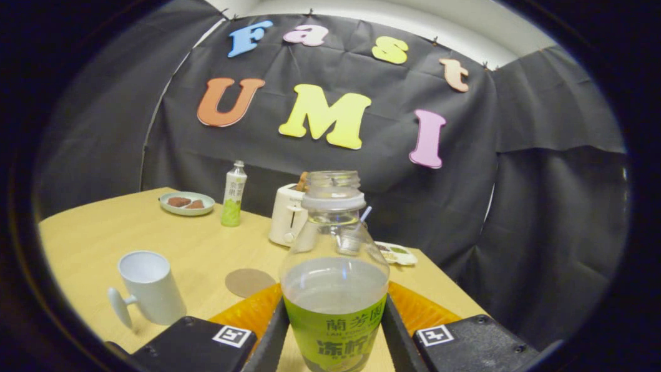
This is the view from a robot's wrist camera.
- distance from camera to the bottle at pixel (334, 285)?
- 91 millimetres.
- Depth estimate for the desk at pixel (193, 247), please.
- 360 millimetres.
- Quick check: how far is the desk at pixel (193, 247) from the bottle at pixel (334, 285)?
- 427 millimetres.
